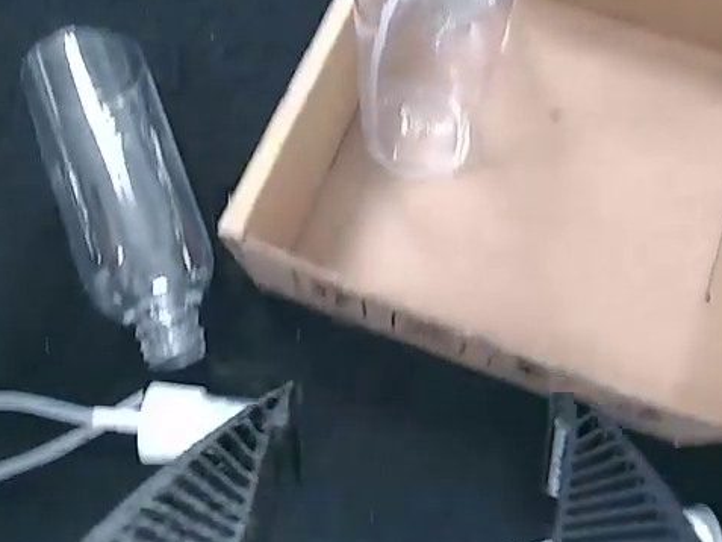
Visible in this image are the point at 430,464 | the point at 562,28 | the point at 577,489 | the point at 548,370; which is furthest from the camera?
the point at 562,28

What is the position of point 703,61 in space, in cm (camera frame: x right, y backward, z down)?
(12.1, -24.5, -7.4)

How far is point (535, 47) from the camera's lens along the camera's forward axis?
0.822ft

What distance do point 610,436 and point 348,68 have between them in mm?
154

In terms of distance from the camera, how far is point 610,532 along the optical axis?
3.54 inches

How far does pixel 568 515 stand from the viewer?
0.094 meters

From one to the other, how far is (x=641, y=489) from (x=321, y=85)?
5.82 inches

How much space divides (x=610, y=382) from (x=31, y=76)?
201 mm

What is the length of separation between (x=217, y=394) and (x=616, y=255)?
0.140m

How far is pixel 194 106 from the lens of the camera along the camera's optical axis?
25.6 centimetres

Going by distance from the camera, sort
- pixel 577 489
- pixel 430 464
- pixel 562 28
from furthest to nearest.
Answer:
1. pixel 562 28
2. pixel 430 464
3. pixel 577 489

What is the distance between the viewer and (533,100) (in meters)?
0.245

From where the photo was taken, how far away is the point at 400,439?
0.221 meters

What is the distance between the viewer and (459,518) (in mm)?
214

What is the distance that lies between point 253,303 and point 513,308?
8.8 cm

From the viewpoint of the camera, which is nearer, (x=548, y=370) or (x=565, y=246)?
(x=548, y=370)

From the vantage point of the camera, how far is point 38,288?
24.1cm

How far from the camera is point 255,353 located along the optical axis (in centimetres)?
23.0

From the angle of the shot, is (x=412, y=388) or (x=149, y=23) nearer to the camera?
(x=412, y=388)

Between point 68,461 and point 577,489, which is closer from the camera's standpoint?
point 577,489

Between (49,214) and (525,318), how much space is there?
170mm

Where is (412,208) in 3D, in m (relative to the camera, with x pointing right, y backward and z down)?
(0.018, -0.237, -0.022)

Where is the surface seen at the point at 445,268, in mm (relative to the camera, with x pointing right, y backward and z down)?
(29, -231, -1)
